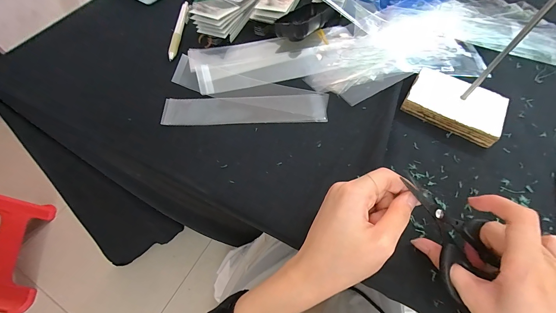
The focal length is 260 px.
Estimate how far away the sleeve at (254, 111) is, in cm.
31.7
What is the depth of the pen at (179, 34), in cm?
39.3
